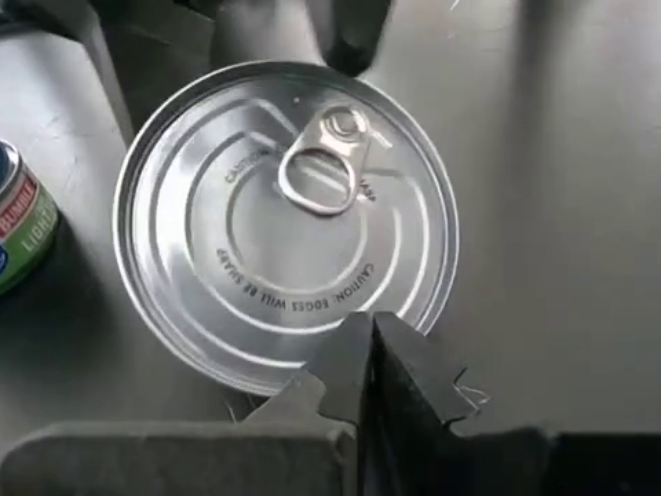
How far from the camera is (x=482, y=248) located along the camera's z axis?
0.160m

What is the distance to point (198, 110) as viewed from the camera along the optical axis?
111mm

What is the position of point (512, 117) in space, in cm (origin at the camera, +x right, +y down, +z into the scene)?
(8.7, -6.2, 21.1)

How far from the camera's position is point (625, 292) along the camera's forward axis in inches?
5.48

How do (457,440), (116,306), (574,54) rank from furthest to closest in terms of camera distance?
1. (574,54)
2. (116,306)
3. (457,440)

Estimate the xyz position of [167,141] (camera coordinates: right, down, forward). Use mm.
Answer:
(-40, -26, 109)

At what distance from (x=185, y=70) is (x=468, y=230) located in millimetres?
115

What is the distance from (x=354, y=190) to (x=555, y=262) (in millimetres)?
81

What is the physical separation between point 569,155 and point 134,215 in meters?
0.171

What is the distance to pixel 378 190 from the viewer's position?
12.0cm

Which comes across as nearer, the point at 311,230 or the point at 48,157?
the point at 311,230

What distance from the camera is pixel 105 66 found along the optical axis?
0.443ft

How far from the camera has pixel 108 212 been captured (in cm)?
20.6

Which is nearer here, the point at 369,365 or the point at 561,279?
the point at 369,365

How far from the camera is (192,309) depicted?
0.340 feet

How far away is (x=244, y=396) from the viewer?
0.135 metres

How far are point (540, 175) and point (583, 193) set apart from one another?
18 mm

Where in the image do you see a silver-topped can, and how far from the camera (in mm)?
(287,228), 114 mm
